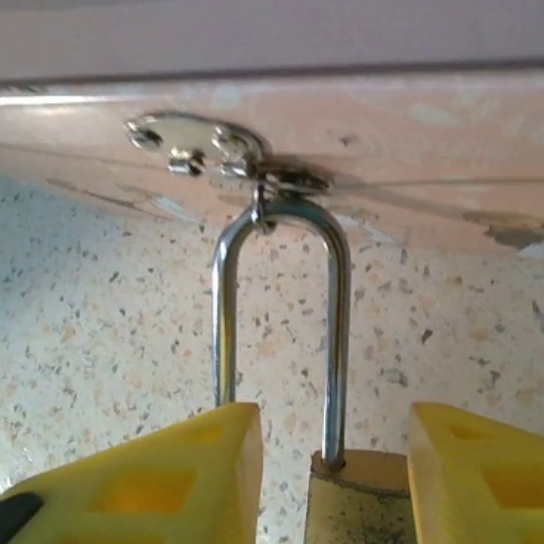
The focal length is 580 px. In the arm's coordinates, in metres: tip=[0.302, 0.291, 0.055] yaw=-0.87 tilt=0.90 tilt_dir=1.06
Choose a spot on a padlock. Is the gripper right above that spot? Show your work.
Padlock: pixel (361, 525)
Going straight down, the gripper lands at: (415, 433)
Offset right in the picture ≈ -0.005 m
Offset up in the picture ≈ -0.017 m
Picture right, in the arm's axes = (cos(yaw), sin(yaw)) = (cos(-0.87), sin(-0.87)) = (0.645, -0.764)
Picture up, in the arm's axes = (-sin(yaw), cos(yaw)) = (0.764, 0.645)
Move = offset right × picture right + offset up × picture up = -0.005 × (0.645, -0.764) + (-0.017) × (0.764, 0.645) = (-0.016, -0.007) m
Goal = tip + move = (0.302, 0.291) + (-0.016, -0.007) = (0.286, 0.284) m
Length of the move = √((-0.016)² + (-0.007)²) = 0.017 m
Lined up (within 0.02 m)? 0.017 < 0.02, so yes
